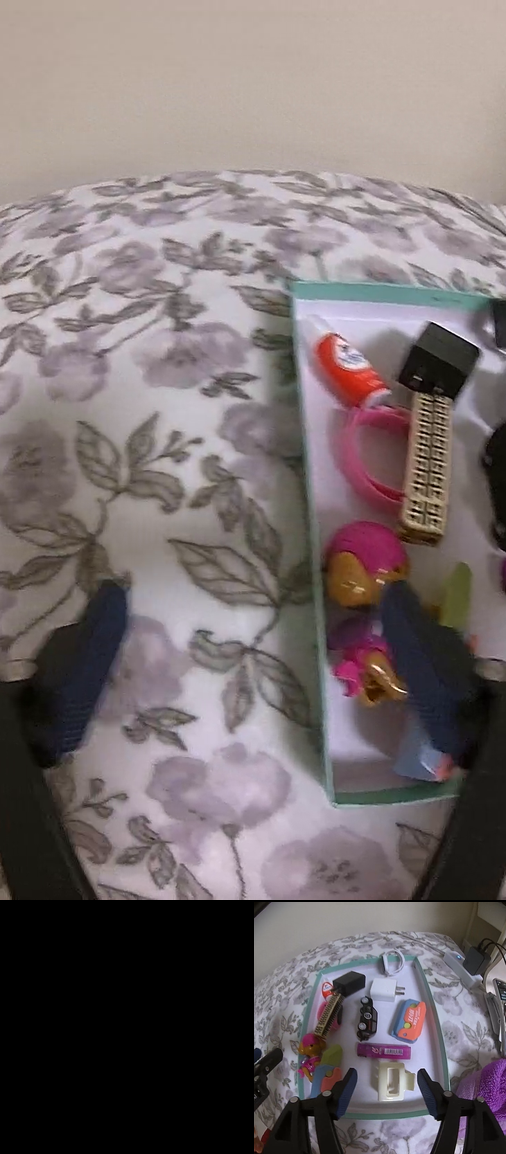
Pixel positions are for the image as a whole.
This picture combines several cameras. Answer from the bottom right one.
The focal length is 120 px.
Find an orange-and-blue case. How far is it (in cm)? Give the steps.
Position in the image: (409, 1020)
Endpoints: (398, 1016), (423, 1025)
Span in pixels = sqrt((423 - 398)**2 + (1025 - 1016)**2) = 27 px
Physical span ~ 4.0 cm
Depth = focal length * physical span / span in pixels = 120 * 4.0 / 27 = 17.8 cm
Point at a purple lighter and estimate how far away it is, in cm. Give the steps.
Position in the image: (384, 1052)
Endpoints: (356, 1049), (410, 1053)
Span in pixels = sqrt((410 - 356)**2 + (1053 - 1049)**2) = 54 px
Physical span ~ 8.0 cm
Depth = focal length * physical span / span in pixels = 120 * 8.0 / 54 = 17.8 cm
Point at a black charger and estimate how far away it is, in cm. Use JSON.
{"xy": [349, 982], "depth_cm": 17.9}
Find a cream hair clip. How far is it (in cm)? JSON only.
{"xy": [390, 1081], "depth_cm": 14.7}
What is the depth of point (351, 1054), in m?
0.184
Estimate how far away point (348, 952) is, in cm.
27.9
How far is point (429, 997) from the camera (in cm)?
18.3
